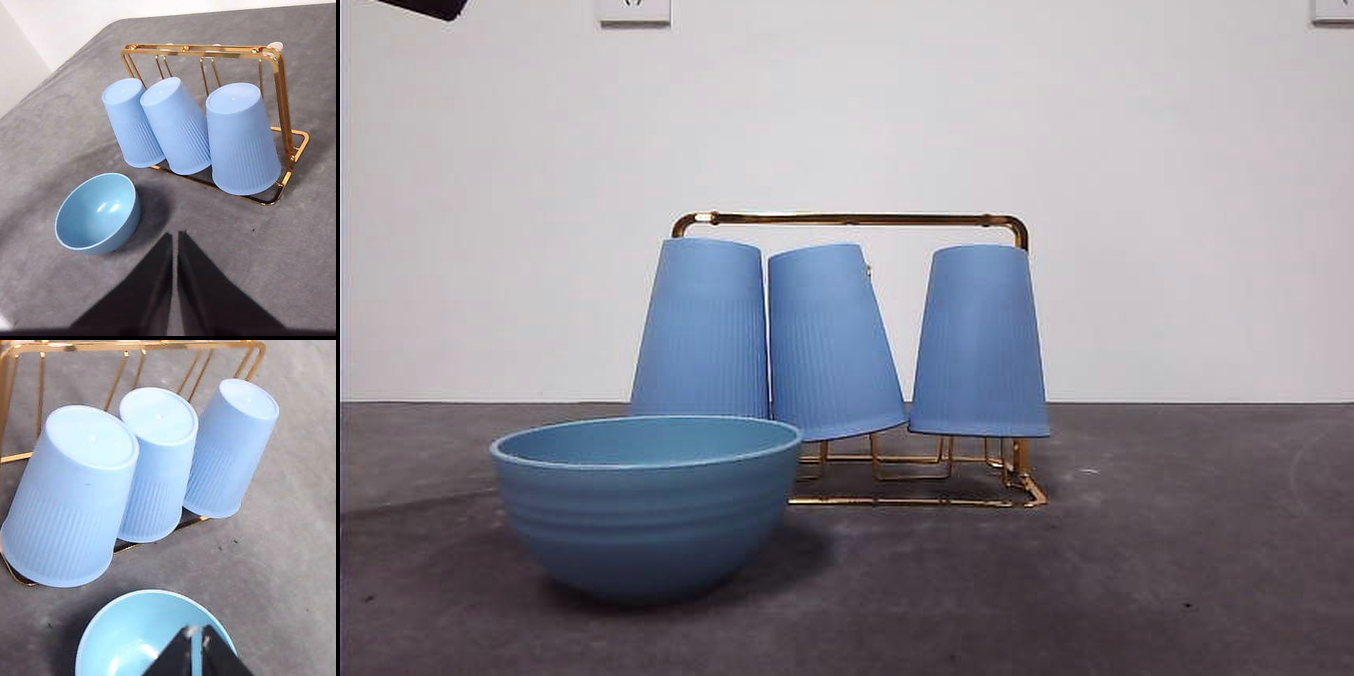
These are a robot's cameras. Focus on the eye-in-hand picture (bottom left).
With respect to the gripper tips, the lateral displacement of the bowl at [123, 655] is 5.8 centimeters left.
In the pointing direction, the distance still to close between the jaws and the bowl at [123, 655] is 17.7 centimeters.
